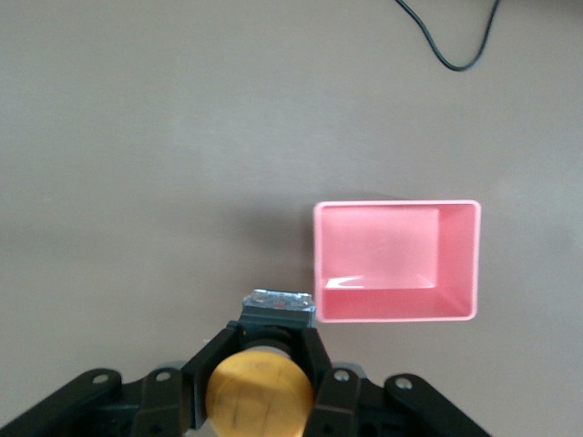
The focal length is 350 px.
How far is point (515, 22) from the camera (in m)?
0.356
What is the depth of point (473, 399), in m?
0.399
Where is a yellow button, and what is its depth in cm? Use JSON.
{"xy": [259, 394], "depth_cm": 11.9}
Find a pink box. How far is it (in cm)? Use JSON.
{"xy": [396, 309], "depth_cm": 33.7}
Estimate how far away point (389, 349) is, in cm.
39.3
